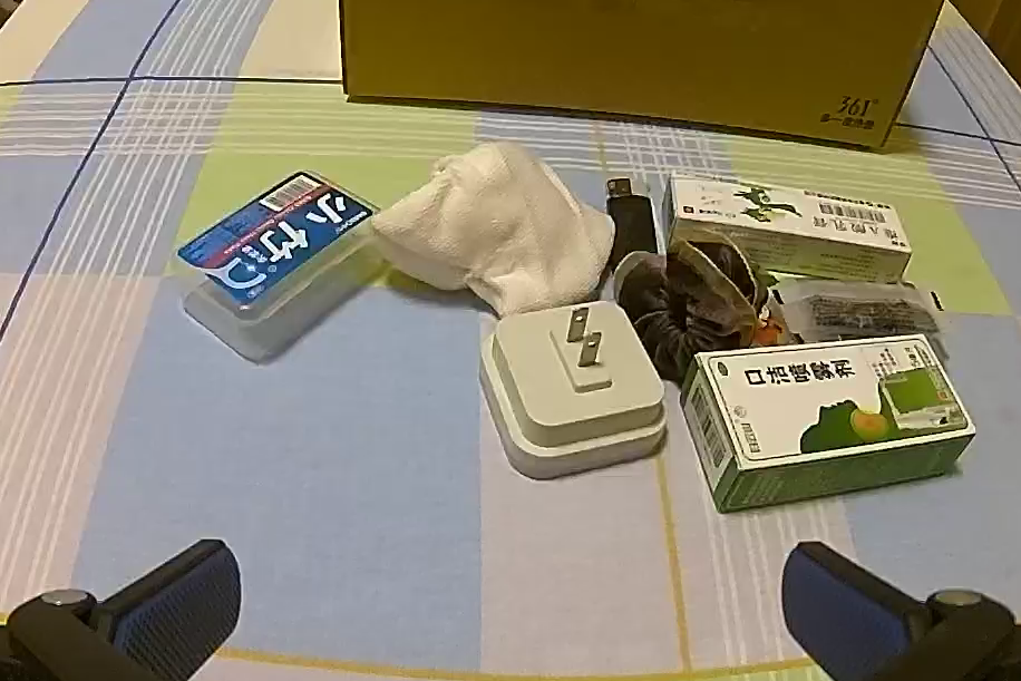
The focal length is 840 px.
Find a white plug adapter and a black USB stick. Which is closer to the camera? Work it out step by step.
White plug adapter: pixel (574, 396), depth ≈ 30.8 cm
Black USB stick: pixel (630, 215), depth ≈ 41.0 cm
Compare the depths: 30.8 < 41.0
Closer: white plug adapter
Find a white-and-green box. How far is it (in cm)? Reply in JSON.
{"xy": [789, 225], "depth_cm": 39.1}
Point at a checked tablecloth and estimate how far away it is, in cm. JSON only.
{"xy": [310, 485], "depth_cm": 30.5}
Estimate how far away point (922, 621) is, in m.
0.092
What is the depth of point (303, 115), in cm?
45.5
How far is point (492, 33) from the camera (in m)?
0.432
